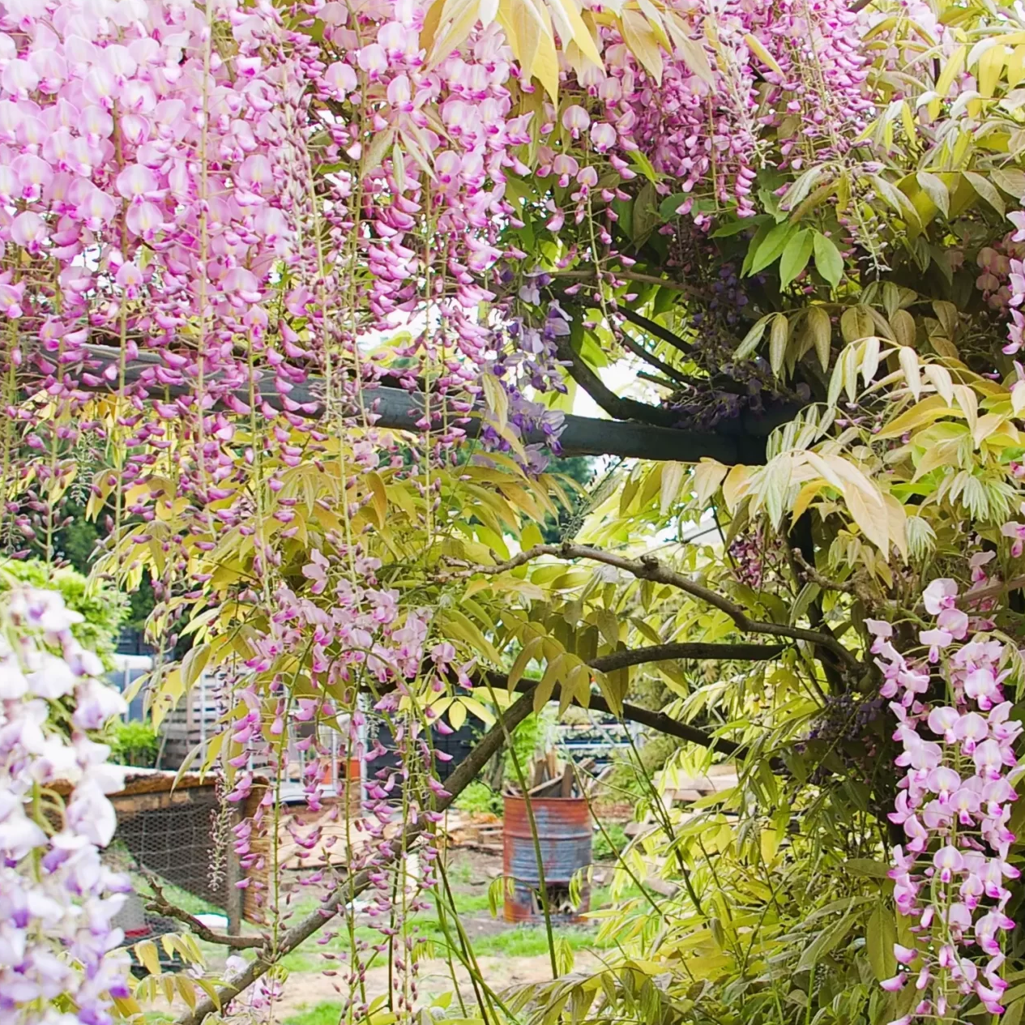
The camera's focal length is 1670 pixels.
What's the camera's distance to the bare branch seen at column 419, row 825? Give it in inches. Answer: 57.5
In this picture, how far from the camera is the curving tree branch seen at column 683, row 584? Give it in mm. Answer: 1730
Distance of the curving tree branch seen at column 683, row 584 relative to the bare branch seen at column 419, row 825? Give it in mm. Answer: 414
